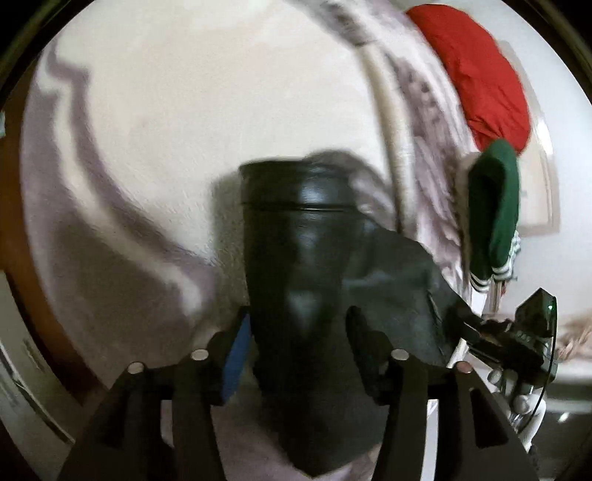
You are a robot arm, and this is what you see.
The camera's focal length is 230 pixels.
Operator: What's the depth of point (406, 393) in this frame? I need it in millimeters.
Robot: About 52 millimeters
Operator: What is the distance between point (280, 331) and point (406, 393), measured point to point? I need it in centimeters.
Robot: About 6.9 centimeters
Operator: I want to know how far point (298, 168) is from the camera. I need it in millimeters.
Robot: About 100 millimeters
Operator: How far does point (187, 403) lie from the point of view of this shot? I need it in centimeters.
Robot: About 4.9 centimeters
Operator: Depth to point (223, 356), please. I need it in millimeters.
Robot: About 75 millimeters
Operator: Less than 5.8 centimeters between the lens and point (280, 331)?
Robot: Nope
